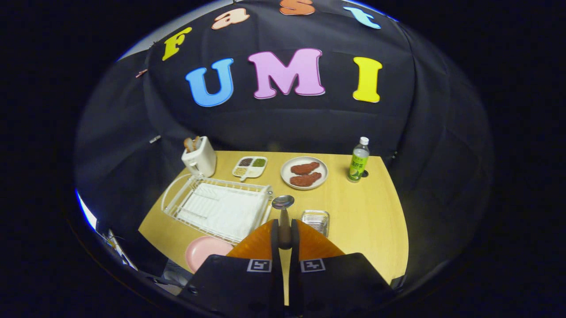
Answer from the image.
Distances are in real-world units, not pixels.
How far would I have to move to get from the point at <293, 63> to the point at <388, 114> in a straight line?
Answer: 60 centimeters
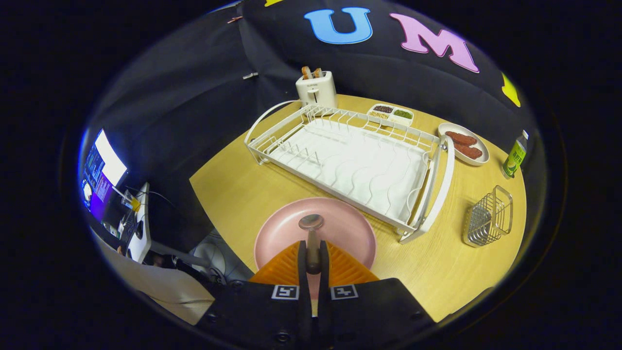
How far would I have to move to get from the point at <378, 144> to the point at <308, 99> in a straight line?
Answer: 29 centimeters
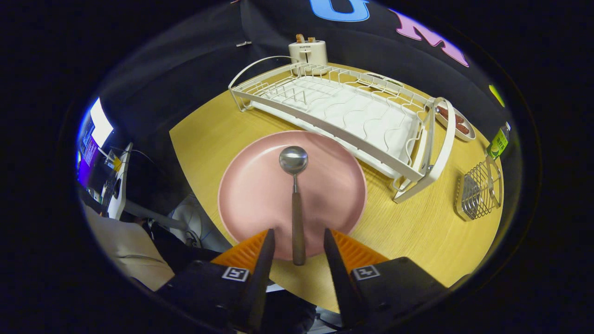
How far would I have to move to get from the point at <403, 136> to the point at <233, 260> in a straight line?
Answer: 33 centimeters
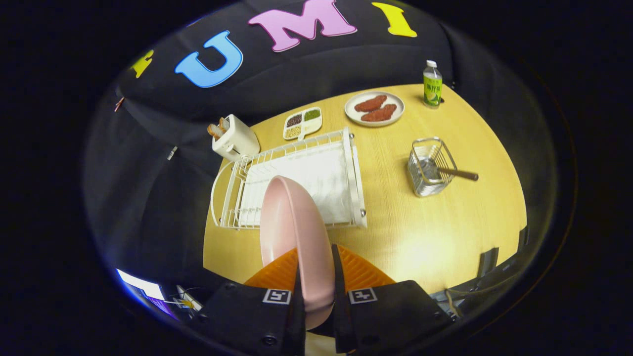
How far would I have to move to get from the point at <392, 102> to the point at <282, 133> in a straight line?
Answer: 44 centimeters
